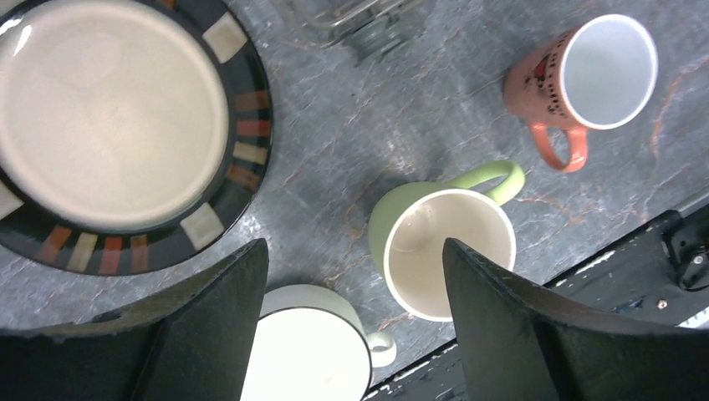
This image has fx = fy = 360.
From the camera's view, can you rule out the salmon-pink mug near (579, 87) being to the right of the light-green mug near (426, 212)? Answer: No
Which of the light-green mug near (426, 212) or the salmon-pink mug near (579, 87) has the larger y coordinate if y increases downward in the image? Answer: The light-green mug
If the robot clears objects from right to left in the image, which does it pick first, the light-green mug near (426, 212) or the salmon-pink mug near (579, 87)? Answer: The salmon-pink mug
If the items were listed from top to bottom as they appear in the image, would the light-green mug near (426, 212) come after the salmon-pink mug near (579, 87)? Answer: Yes
